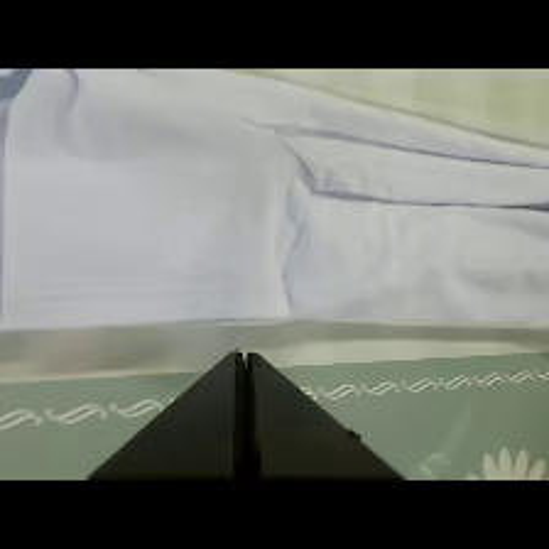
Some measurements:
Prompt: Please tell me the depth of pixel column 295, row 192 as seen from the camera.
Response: 0.400 metres

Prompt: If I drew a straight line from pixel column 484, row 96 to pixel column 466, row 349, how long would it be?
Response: 0.204 metres

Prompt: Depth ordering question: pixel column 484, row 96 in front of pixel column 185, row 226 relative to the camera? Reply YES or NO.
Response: NO

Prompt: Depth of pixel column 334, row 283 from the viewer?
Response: 0.406 metres

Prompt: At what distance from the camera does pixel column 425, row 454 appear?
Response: 0.424 metres

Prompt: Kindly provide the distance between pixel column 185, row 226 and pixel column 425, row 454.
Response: 0.237 metres

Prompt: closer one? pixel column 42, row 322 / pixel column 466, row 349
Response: pixel column 42, row 322

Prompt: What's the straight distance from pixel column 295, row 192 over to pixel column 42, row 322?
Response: 0.183 metres

